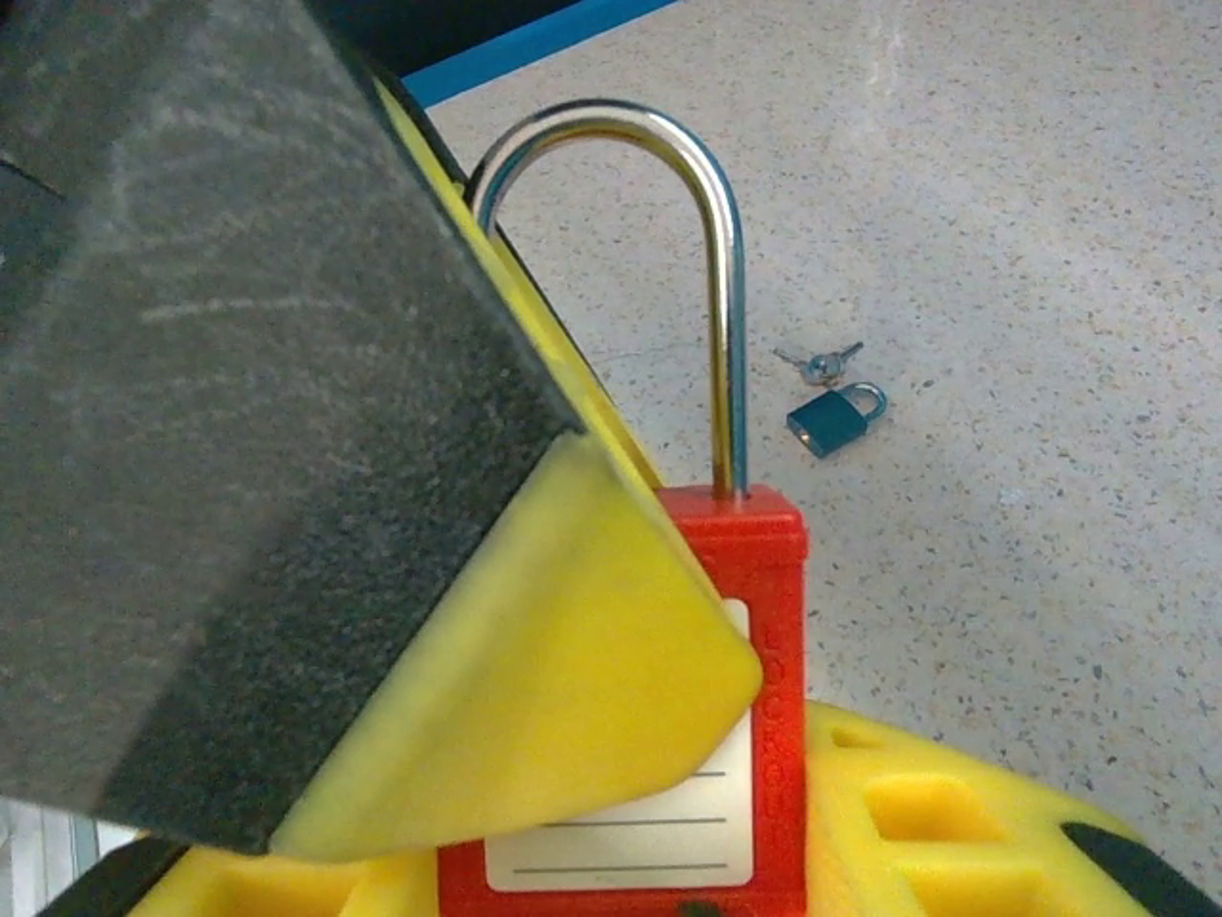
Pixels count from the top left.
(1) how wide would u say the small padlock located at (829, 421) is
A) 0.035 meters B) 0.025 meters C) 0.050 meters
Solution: B
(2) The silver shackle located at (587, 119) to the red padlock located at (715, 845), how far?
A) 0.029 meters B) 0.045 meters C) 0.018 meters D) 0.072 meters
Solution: D
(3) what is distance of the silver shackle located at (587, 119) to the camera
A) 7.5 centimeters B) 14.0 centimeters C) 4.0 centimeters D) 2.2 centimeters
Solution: A
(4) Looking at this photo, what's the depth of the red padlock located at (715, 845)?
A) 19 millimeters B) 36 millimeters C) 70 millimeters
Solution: C
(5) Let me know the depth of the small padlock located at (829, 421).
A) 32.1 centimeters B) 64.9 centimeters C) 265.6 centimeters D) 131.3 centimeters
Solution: A
